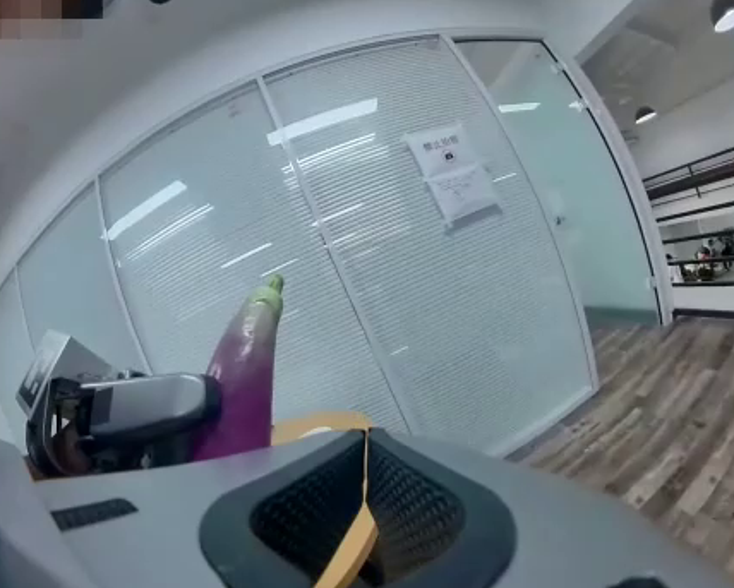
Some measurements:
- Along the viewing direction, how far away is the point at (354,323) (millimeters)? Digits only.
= 1148
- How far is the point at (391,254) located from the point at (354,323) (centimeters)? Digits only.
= 34.9
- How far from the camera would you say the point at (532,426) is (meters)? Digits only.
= 1.182
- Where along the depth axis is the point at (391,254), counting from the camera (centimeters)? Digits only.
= 114.9
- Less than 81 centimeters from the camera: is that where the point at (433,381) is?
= No
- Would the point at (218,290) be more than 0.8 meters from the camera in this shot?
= Yes
